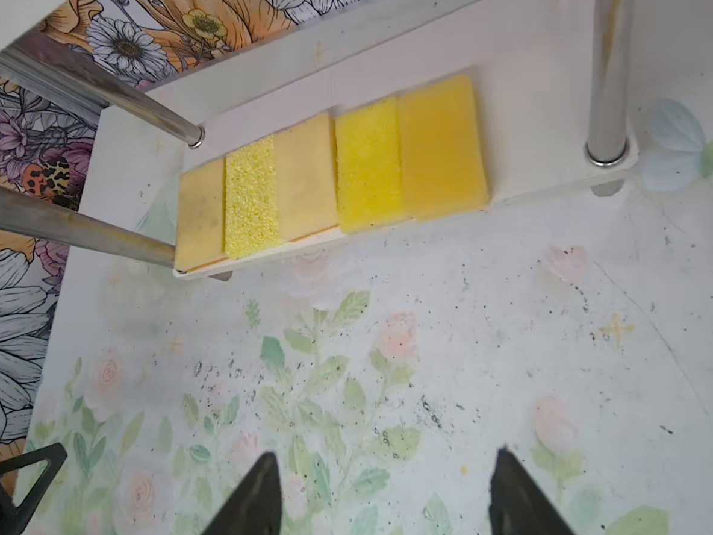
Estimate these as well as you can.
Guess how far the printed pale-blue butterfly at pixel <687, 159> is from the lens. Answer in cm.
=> It's roughly 34.8 cm from the lens.
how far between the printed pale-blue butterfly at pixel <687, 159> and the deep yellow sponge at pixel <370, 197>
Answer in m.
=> Best guess: 0.277 m.
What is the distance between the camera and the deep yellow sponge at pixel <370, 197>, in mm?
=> Approximately 375 mm.
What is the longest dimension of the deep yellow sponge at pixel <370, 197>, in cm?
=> About 11.4 cm.
